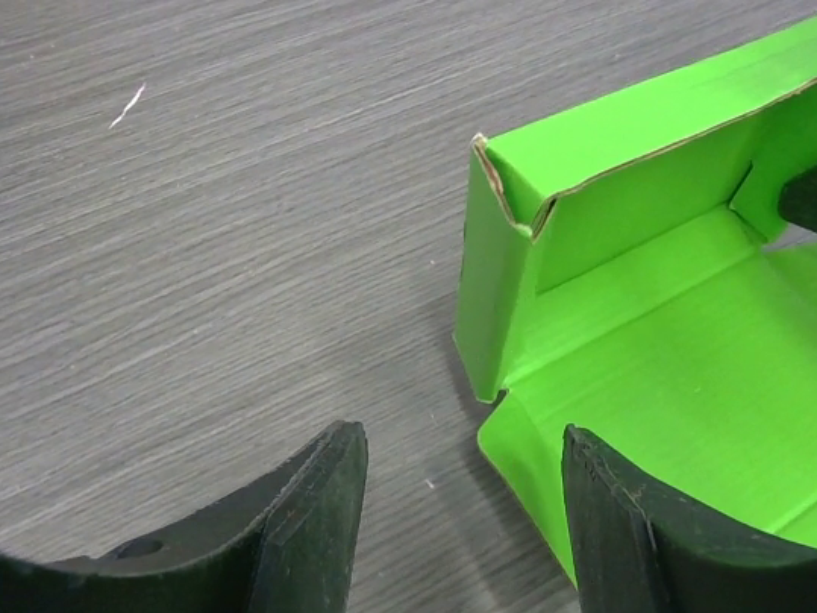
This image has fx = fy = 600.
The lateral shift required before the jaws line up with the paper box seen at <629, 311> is 0.056 meters to the right.
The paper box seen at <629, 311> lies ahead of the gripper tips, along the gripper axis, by 0.063 meters.
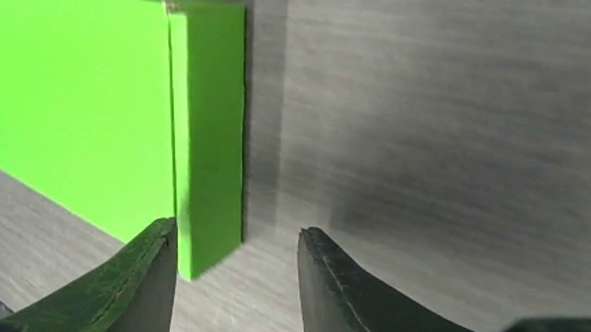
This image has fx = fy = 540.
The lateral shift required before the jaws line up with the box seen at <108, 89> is 0.038 meters to the left.
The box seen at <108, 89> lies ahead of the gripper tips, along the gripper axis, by 0.038 meters.
